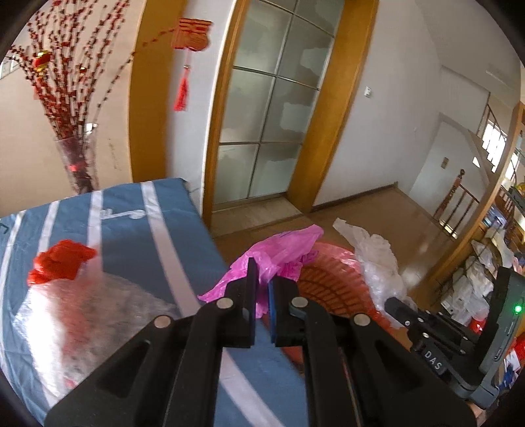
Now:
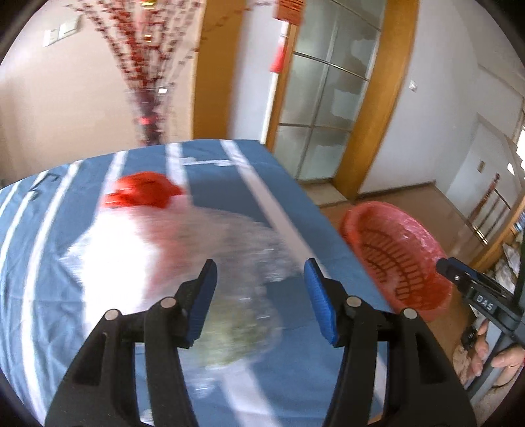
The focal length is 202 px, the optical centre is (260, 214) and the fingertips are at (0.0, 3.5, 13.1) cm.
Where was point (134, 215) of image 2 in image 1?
[48, 292]
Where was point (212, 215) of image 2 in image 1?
[111, 286]
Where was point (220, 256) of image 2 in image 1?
[116, 326]
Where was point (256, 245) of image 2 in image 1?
[143, 319]
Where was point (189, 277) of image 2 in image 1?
[89, 350]
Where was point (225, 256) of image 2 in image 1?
[120, 326]
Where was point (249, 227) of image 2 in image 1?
[138, 299]
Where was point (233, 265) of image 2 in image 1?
[125, 336]
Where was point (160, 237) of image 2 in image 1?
[65, 315]
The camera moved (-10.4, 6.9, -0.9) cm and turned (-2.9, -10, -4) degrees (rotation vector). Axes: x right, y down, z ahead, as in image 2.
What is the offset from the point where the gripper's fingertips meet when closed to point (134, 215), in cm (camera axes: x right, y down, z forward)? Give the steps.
Match in image 1: (48, 292)
Lens distortion: too large to triangulate
Estimated depth ≈ 17.8 cm
Right of the camera ≈ -12.9 cm
Down from the camera ≈ 0.1 cm
Offset = (right, down, depth) - fingertips = (-12.9, 0.1, 17.8) - (0.0, 3.5, 13.1) = (-12.9, -3.4, 4.7) cm
Between the fingers? no
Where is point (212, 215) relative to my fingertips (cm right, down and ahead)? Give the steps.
Match in image 1: (111, 286)
Lens distortion: too large to triangulate
Estimated depth ≈ 24.0 cm
Right of the camera = (x - centre x) · depth / focal length = (212 - 260) · 24.0 / 202 = -5.7 cm
Down from the camera = (y - centre y) · depth / focal length = (215 - 214) · 24.0 / 202 = 0.1 cm
Offset = (right, down, depth) - fingertips = (-5.7, 0.1, 24.0) - (0.0, 3.5, 13.1) = (-5.7, -3.4, 10.9) cm
Between the fingers? no
